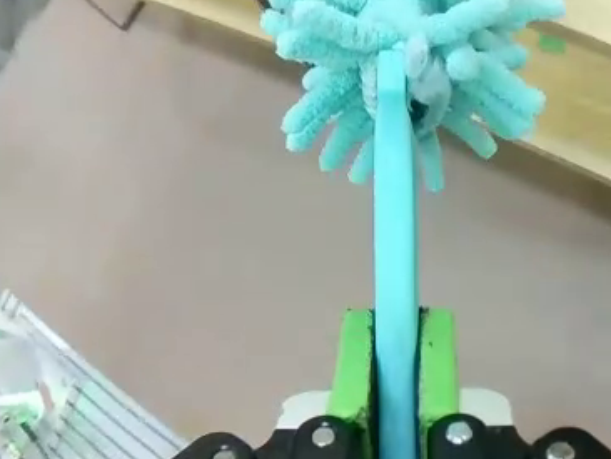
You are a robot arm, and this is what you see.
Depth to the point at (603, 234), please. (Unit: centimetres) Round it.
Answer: Roughly 53 centimetres.
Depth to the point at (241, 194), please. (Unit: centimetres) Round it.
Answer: Roughly 68 centimetres.
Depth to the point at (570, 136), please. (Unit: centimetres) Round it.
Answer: Roughly 41 centimetres.
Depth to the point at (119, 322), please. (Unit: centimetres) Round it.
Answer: Roughly 70 centimetres.
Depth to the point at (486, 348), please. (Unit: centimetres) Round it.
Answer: Roughly 55 centimetres.
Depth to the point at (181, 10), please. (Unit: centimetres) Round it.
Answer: Roughly 57 centimetres.
